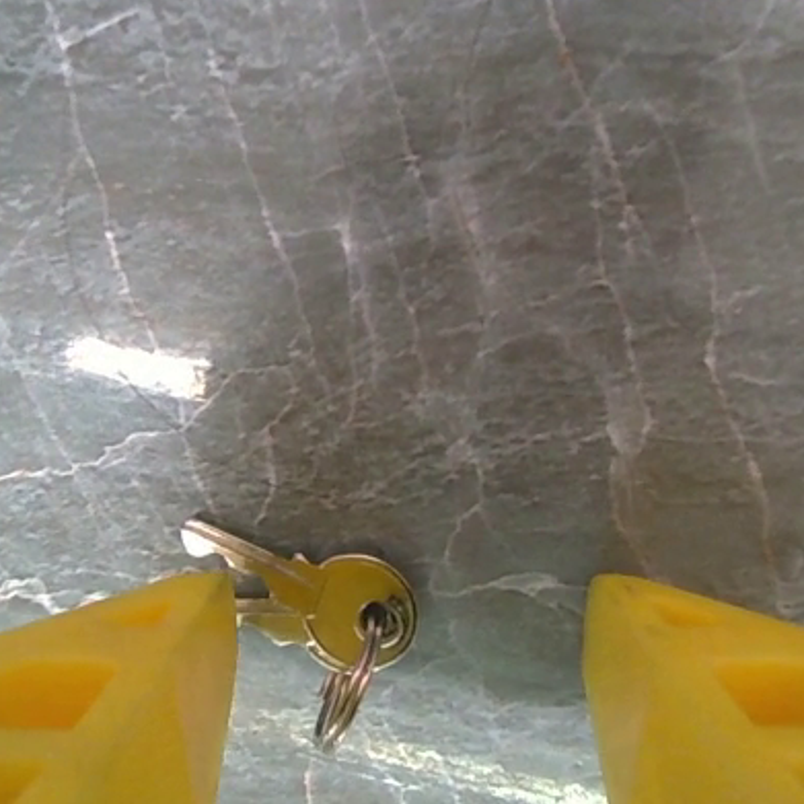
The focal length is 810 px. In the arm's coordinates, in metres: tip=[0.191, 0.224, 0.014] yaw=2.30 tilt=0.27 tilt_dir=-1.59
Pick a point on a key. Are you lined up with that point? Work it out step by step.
Key: pixel (303, 589)
Where the gripper would land: (414, 603)
Gap right in the image ≈ -0.013 m
Gap up in the image ≈ 0.001 m
Image right, in the arm's axes = (cos(yaw), sin(yaw)) = (cos(2.30), sin(2.30)) = (-0.666, 0.746)
Image up, in the arm's axes = (-sin(yaw), cos(yaw)) = (-0.746, -0.666)
Move = gap right · image right + gap up · image up = -0.013 · (-0.666, 0.746) + 0.001 · (-0.746, -0.666) = (0.008, -0.010) m
Goal = tip + move = (0.191, 0.224) + (0.008, -0.010) = (0.199, 0.214) m
Distance to move = √(0.008² + (-0.010)²) = 0.013 m
Lined up (within 0.02 m)? 0.013 < 0.02, so yes
